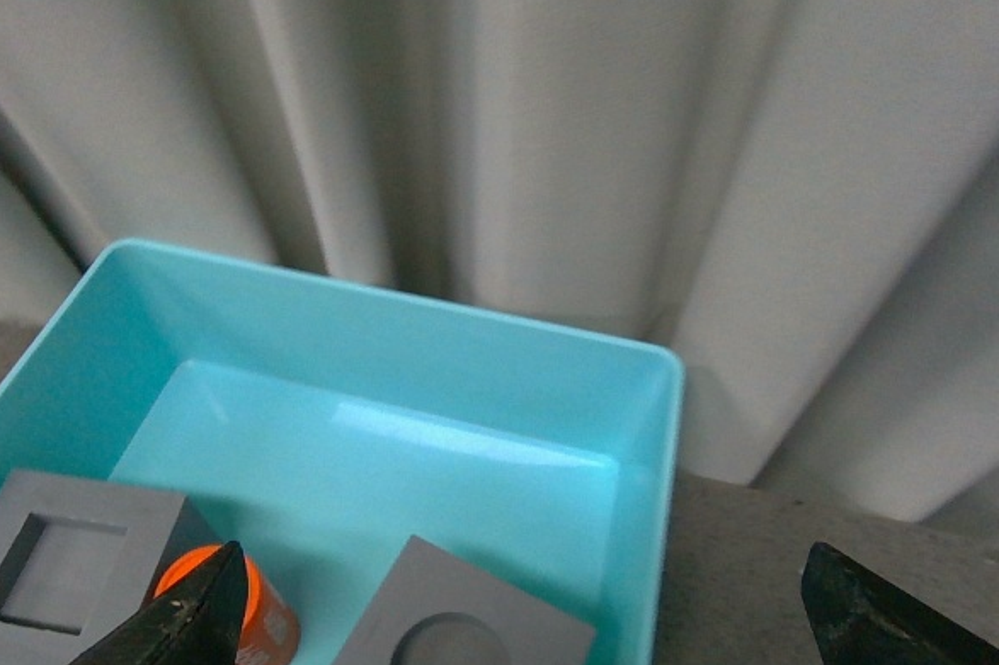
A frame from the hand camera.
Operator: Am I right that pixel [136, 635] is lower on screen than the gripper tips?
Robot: yes
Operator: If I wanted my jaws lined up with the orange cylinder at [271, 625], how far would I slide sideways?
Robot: 9.3 centimeters to the left
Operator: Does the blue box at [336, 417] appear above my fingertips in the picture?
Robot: yes
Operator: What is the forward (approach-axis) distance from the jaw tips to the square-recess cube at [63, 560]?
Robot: around 15.8 centimeters
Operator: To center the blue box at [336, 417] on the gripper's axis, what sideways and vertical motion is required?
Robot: 8.5 centimeters to the left, then 15.2 centimeters down
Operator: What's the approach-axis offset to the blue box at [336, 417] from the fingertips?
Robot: around 29.6 centimeters
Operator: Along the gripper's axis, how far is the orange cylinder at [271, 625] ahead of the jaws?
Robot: around 14.3 centimeters
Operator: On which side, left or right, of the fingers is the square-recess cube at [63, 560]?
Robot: left
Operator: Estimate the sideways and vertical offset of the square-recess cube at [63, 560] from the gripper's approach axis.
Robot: 19.0 centimeters to the left, then 14.8 centimeters down
